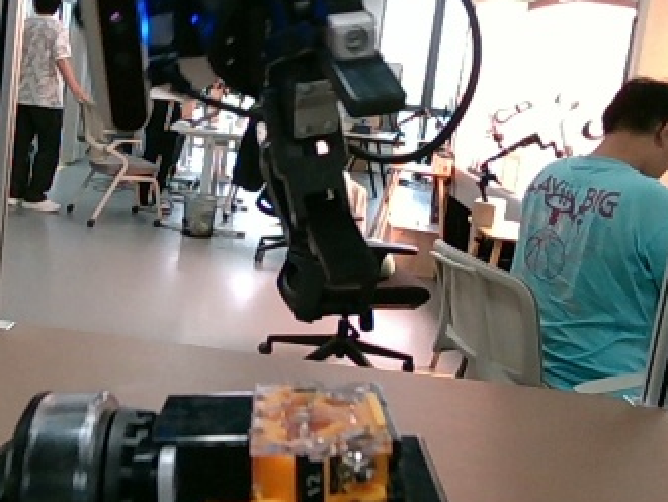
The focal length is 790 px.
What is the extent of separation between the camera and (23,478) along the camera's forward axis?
0.441 feet

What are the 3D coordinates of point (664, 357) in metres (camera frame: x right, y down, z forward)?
(0.590, 0.186, 1.485)

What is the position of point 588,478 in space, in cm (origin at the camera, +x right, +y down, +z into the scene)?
(34.9, 31.3, 115.6)

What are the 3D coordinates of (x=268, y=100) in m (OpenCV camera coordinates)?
(-0.037, -0.084, 0.429)

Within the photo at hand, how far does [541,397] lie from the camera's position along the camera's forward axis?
4.734 feet

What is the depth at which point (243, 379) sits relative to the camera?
4.307 feet

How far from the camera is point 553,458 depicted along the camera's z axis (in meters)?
1.204

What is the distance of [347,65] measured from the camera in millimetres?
389

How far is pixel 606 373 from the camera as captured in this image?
80.37 inches

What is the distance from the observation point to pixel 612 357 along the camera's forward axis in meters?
2.045

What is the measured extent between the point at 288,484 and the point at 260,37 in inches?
12.53

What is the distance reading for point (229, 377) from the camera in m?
1.303

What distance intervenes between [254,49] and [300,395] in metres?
0.294

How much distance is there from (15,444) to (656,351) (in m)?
1.502

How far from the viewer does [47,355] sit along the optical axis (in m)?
1.271
